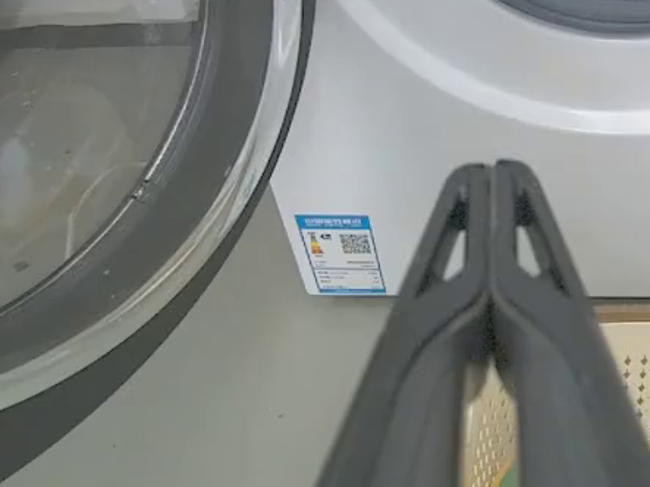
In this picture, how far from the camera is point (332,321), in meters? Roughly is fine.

0.77 m or so.

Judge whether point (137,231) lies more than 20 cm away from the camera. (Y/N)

Y.

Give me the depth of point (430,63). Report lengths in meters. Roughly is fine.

It's roughly 0.53 m from the lens.

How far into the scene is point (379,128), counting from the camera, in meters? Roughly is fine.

Depth: 0.58 m.

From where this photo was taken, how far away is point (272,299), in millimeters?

That's 809 mm.

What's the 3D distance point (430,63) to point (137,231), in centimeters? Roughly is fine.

25 cm

